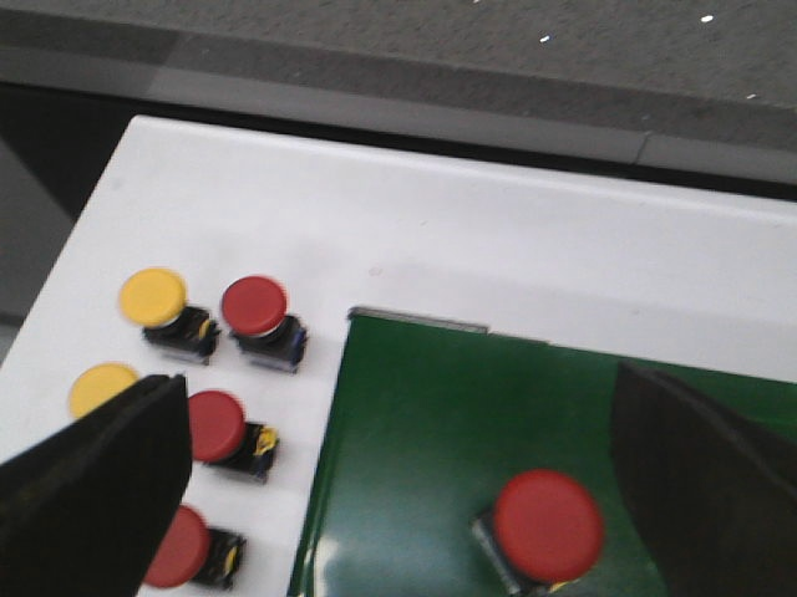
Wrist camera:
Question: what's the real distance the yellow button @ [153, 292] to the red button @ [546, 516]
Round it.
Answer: about 0.24 metres

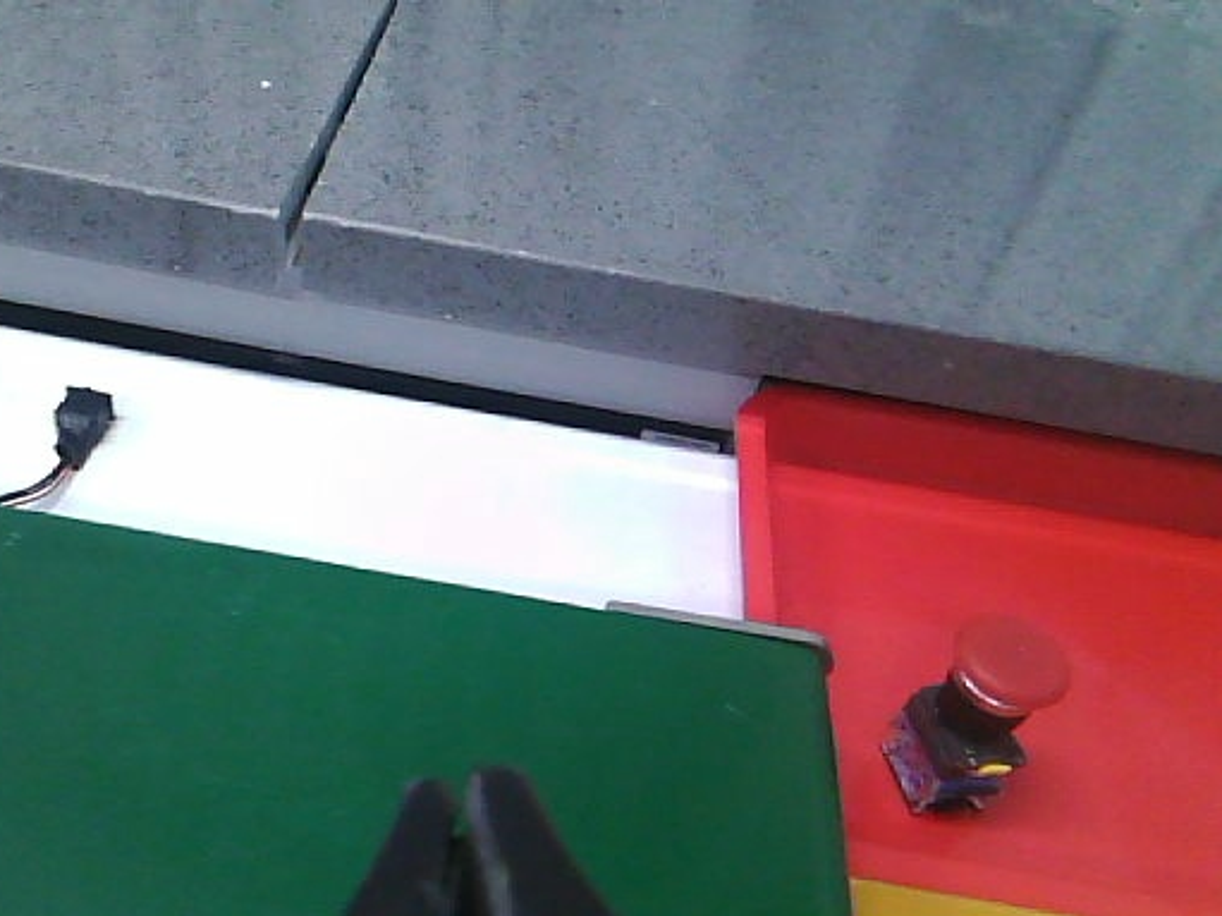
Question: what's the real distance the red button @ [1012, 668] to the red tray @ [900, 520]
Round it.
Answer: about 0.17 metres

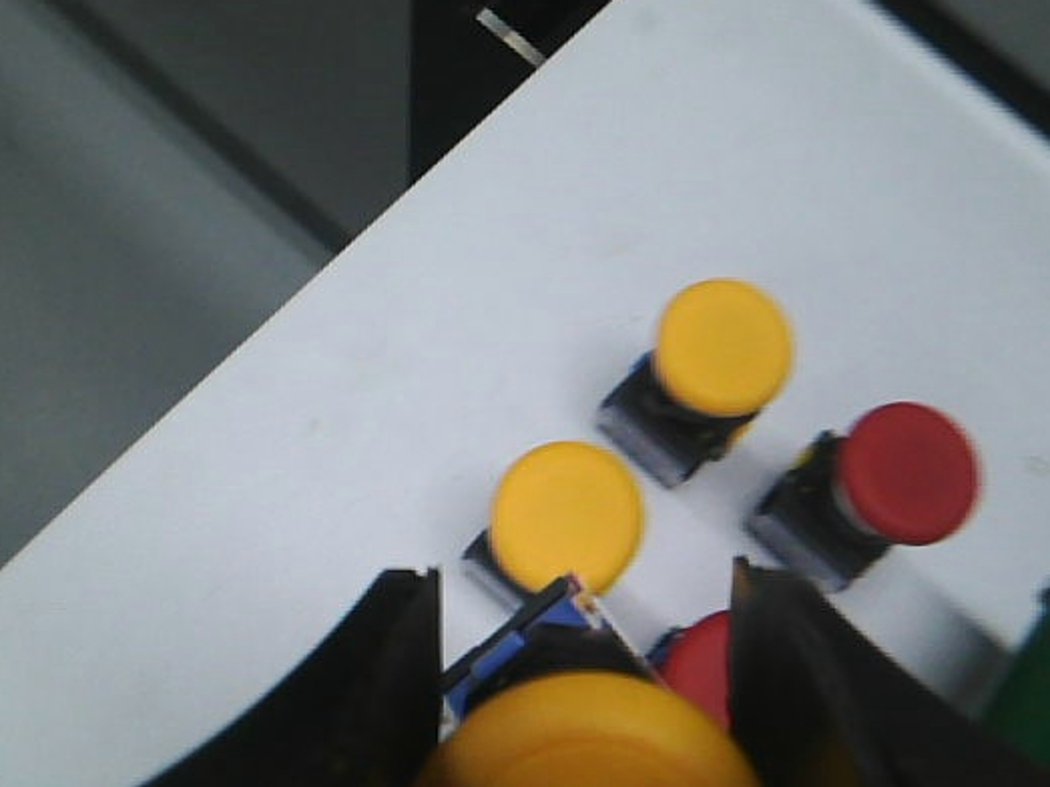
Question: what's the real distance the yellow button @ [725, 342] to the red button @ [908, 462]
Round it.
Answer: about 0.06 metres

